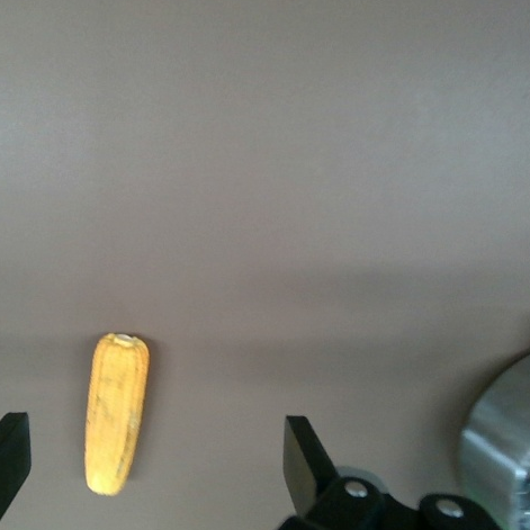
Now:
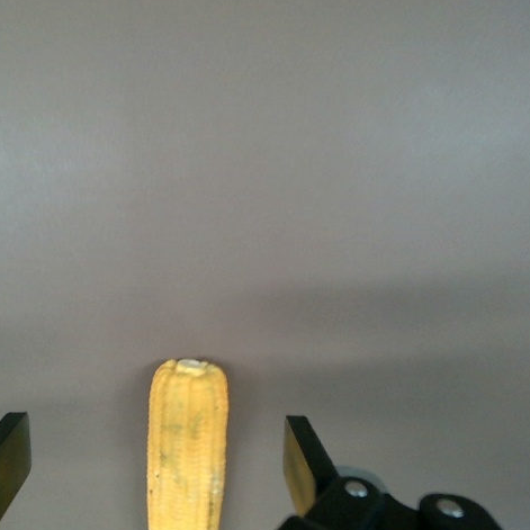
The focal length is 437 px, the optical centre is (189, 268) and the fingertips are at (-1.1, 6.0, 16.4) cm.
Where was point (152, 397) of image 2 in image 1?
[95, 358]
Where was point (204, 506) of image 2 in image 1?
[123, 435]
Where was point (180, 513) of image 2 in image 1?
[107, 438]
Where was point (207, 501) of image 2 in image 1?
[126, 431]
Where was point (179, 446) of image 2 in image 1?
[109, 393]
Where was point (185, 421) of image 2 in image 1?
[114, 376]
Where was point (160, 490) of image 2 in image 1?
[94, 421]
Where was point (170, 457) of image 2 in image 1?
[103, 399]
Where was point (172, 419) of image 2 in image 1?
[106, 374]
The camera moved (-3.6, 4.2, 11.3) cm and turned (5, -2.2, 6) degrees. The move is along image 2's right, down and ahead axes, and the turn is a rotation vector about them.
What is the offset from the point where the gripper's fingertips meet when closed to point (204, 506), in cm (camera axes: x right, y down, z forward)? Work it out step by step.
Same point in image 1: (123, 435)
Lens distortion: small
With the camera's turn undone = (123, 435) rotated by (-5, 2.2, -6) degrees = (158, 485)
Parallax in x = 158 - 204 = -46 px
Pixels from centre = 158 - 189 = -31 px
Depth = (focal length × move right - pixels from centre × move ahead) / parallax = (437 × (-3.6) - (-31) × 11.3) / (-46) = (-1573.2 - (-350.3)) / (-46) = -1222.9 / (-46) = 26.6 cm
Right of the camera ≈ 0.9 cm
Down from the camera ≈ 14.7 cm
Offset = (right, down, depth) - fingertips = (0.9, 14.7, 26.6) - (-1.1, 6.0, 16.4) = (2.0, 8.7, 10.2) cm
Would the fingertips close on that exact spot? no
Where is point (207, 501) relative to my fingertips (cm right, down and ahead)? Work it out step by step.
Same point in image 1: (126, 431)
Lens distortion: small
With the camera's turn undone = (126, 431) rotated by (-5, 2.2, -6) degrees = (161, 480)
Parallax in x = 161 - 207 = -46 px
Pixels from centre = 161 - 189 = -28 px
Depth = (focal length × move right - pixels from centre × move ahead) / parallax = (437 × (-3.6) - (-28) × 11.3) / (-46) = (-1573.2 - (-316.4)) / (-46) = -1256.8 / (-46) = 27.3 cm
Right of the camera = (x - centre x) × depth / focal length = (207 - 189) × 27.3 / 437 = 1.1 cm
Down from the camera = (y - centre y) × depth / focal length = (501 - 268) × 27.3 / 437 = 14.6 cm
Offset = (right, down, depth) - fingertips = (1.1, 14.6, 27.3) - (-1.1, 6.0, 16.4) = (2.2, 8.6, 10.9) cm
Would the fingertips close on that exact spot? no
